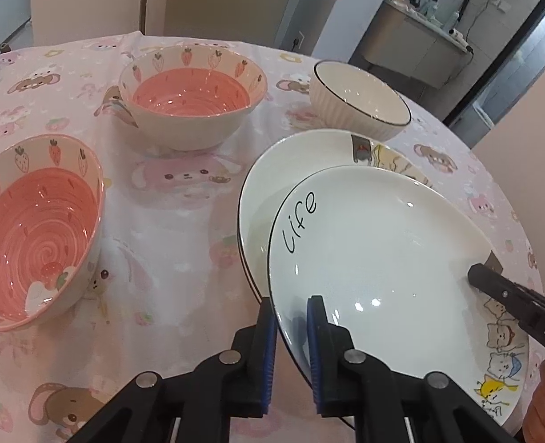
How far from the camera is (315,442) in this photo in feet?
0.396

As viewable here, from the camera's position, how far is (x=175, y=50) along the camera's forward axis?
0.628 ft

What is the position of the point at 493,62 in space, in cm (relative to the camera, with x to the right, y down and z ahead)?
(141.8, -108.7, 110.9)

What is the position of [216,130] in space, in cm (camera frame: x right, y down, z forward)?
(-3.9, -6.3, 17.7)

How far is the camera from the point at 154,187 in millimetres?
181

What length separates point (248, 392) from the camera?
6.4cm

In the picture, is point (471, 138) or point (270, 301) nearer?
point (270, 301)

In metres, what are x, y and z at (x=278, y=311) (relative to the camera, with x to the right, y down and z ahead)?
(0.002, 0.036, 0.106)

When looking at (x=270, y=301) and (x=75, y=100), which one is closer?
(x=270, y=301)

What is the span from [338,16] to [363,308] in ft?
4.363

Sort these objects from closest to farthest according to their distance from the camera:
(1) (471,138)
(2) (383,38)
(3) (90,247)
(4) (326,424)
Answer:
(3) (90,247), (4) (326,424), (2) (383,38), (1) (471,138)

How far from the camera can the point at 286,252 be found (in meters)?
0.135

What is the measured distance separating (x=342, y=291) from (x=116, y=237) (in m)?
0.143

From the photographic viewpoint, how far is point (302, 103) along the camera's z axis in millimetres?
286

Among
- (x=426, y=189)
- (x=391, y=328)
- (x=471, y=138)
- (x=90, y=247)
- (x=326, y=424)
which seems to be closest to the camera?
(x=90, y=247)

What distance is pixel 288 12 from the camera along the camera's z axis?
49.43 inches

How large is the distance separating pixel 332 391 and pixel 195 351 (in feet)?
0.323

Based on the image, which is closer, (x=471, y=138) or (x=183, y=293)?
(x=183, y=293)

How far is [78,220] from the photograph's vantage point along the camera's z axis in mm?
143

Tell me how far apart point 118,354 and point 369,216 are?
18.2 cm

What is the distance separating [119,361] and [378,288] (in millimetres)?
166

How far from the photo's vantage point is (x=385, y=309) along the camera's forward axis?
16.1cm

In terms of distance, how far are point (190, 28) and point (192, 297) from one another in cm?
111.6
